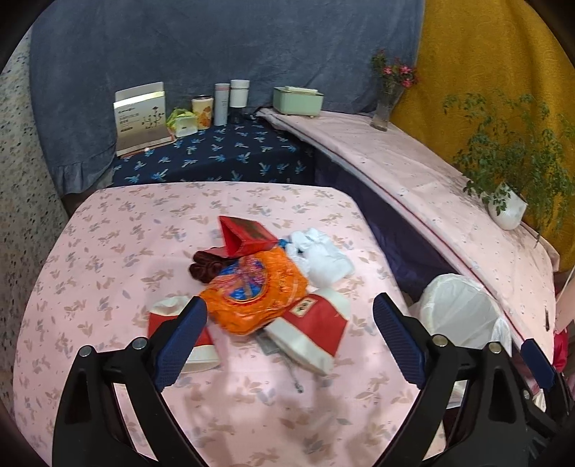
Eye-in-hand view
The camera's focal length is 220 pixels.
**Question:** Looking at this photo, is the dark red scrunchie seen at x=205, y=266 farther from the camera than the navy shelf seen at x=216, y=154?
A. No
B. Yes
**Answer:** A. No

**Question:** Compute the depth of the pink floral table seen at x=107, y=252 in camera coordinates.
A. 119.9 cm
B. 14.5 cm
C. 29.3 cm
D. 59.3 cm
**Answer:** C. 29.3 cm

**Question:** Need the farther of the spot at x=345, y=217 and the orange wrapper seen at x=255, y=291 from the camera.
A. the orange wrapper seen at x=255, y=291
B. the spot at x=345, y=217
**Answer:** B. the spot at x=345, y=217

**Question:** Give the depth of the small metal pin seen at x=299, y=388 relative to the camera.
A. 20.7 cm
B. 10.5 cm
C. 2.7 cm
D. 5.3 cm
**Answer:** A. 20.7 cm

**Question:** How far is the small metal pin seen at x=299, y=388 from the red box seen at x=248, y=236?
A. 9.8 cm
B. 74.1 cm
C. 37.7 cm
D. 19.2 cm
**Answer:** D. 19.2 cm

